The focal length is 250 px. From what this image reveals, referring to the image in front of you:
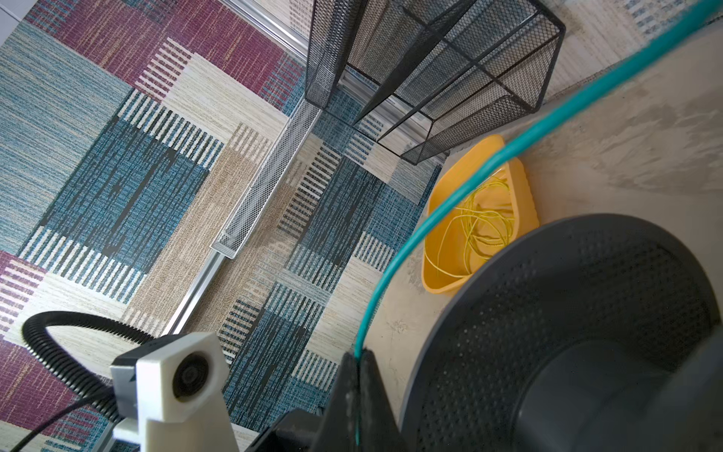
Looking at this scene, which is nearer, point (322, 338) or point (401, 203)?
point (322, 338)

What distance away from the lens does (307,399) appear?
656 millimetres

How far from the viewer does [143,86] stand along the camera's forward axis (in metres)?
0.570

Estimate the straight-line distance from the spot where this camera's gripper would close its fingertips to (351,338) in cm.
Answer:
64.1

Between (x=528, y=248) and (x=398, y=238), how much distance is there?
60.8cm

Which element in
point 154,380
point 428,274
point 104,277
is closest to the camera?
point 154,380

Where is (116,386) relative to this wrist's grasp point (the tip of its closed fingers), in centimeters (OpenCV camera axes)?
(-11.6, 2.4, 2.9)

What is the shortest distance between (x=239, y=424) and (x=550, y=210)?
30.16 inches

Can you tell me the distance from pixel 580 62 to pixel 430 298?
0.413m

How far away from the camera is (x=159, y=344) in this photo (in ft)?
0.439

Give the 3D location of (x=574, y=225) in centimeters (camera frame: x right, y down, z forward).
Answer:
(10.5, 0.1, 12.3)

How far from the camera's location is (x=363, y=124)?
2.315 feet

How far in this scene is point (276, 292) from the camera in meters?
0.641

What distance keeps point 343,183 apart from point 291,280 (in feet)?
0.900

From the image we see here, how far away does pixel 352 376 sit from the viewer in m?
0.078

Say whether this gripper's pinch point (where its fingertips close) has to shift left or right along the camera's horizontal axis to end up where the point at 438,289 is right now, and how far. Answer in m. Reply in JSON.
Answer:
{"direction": "right", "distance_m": 0.109}

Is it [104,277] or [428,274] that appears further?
[104,277]

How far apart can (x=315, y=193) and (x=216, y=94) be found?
12.59 inches

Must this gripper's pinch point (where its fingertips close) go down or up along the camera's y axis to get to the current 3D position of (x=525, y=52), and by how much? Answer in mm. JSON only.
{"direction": "up", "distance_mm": 293}

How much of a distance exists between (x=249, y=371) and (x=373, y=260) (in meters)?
0.401

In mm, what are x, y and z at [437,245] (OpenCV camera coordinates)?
(134, 36, 427)

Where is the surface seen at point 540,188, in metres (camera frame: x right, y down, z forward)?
(0.255, -0.044, 0.354)

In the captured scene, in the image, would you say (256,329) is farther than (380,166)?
No

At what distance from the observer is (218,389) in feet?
0.473

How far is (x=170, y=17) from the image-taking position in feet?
1.925

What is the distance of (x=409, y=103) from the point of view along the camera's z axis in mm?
616

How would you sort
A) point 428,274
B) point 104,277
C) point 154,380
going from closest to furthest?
point 154,380, point 428,274, point 104,277
